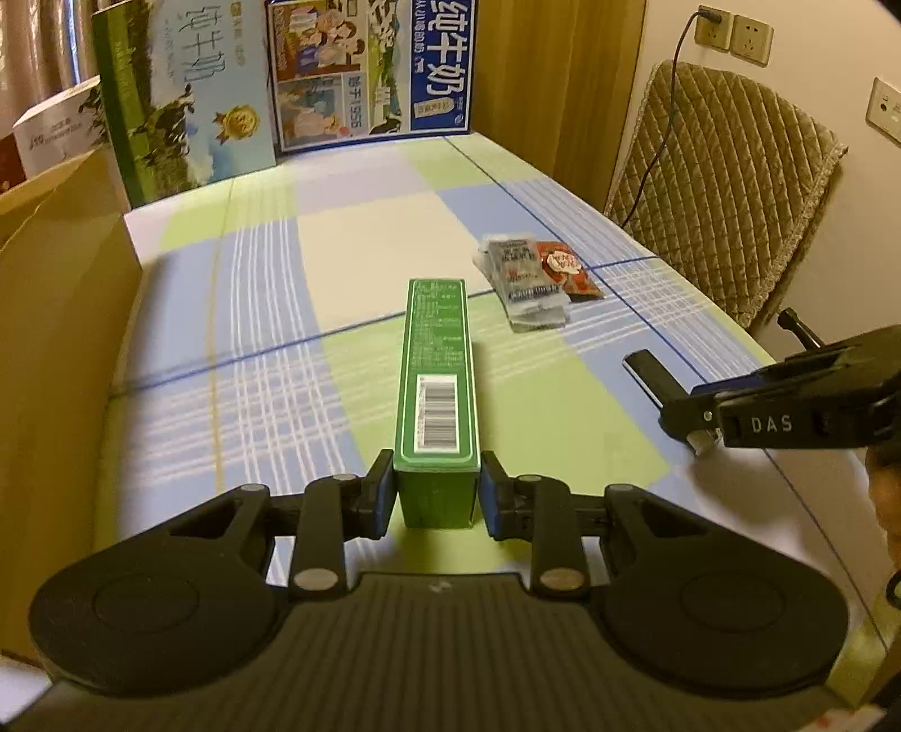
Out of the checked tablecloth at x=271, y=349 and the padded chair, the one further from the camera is the padded chair.
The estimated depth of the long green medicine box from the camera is 0.170 m.
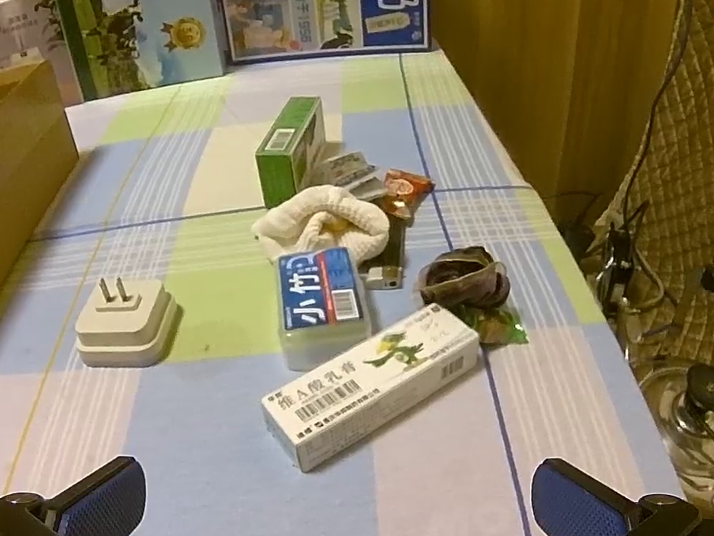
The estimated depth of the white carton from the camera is 0.322 m.
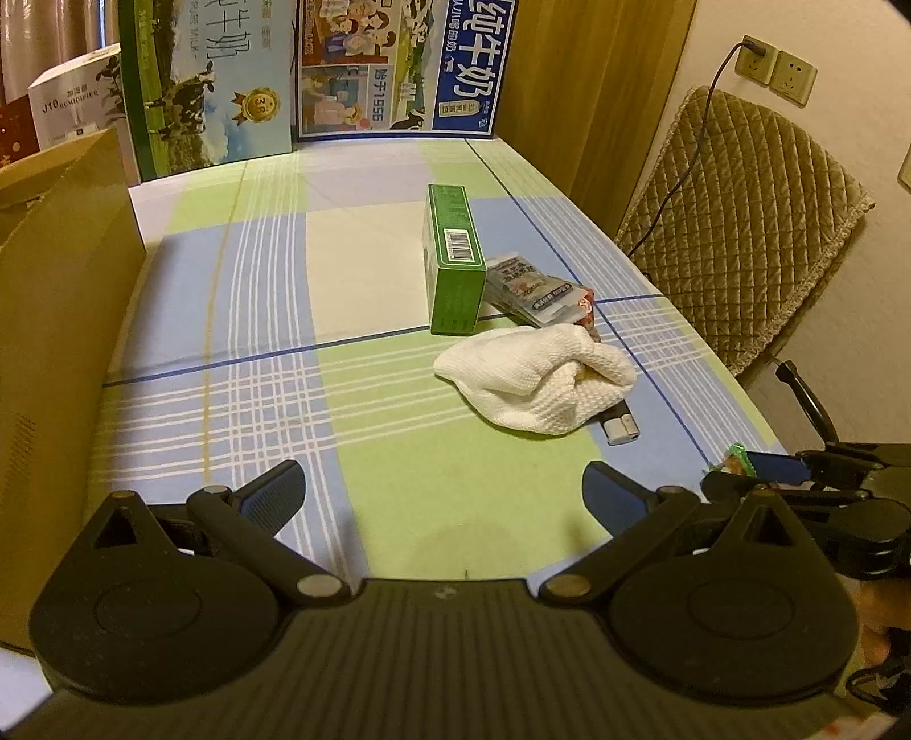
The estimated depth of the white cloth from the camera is 0.223 m.
